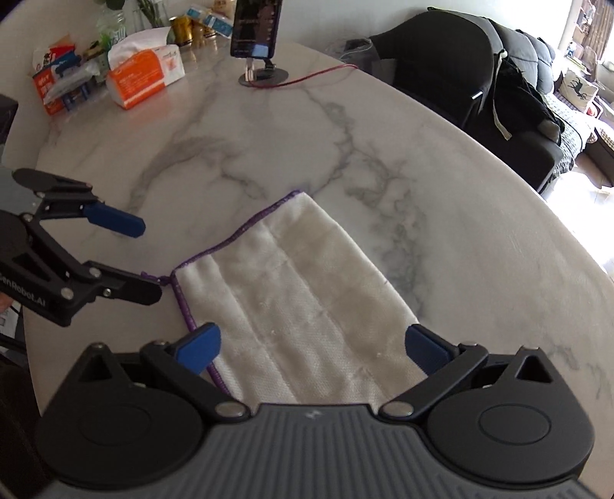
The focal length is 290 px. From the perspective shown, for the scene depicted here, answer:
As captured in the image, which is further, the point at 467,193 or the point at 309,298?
the point at 467,193

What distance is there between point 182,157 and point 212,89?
18.3cm

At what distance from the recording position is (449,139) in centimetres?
30.2

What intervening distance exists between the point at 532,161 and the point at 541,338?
0.85m

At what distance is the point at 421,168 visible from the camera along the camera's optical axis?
0.876 feet

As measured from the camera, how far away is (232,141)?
0.939 ft

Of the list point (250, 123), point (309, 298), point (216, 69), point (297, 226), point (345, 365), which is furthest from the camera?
point (216, 69)

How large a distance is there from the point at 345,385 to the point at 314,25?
1.02 meters

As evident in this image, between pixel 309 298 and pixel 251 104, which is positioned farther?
pixel 251 104

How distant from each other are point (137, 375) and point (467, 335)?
0.648ft

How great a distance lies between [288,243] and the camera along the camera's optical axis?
0.22 m

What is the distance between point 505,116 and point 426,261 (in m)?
0.91

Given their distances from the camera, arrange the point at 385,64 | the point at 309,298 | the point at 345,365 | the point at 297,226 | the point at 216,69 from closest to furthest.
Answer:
the point at 345,365 → the point at 309,298 → the point at 297,226 → the point at 216,69 → the point at 385,64

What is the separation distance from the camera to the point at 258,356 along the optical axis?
0.17 m

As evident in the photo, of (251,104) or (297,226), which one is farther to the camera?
(251,104)

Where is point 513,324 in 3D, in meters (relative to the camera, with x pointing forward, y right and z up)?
(0.181, 0.155, -0.054)

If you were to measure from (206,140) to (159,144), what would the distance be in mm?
69

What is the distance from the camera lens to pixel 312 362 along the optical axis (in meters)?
0.17

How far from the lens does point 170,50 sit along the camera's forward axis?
1.126 feet

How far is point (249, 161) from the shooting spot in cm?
26.7

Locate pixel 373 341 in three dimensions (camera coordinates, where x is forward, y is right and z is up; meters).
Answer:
(0.177, 0.037, -0.055)

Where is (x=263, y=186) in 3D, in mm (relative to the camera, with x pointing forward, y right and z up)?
(249, -48, 63)

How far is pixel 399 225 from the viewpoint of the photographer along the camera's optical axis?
22.8 cm
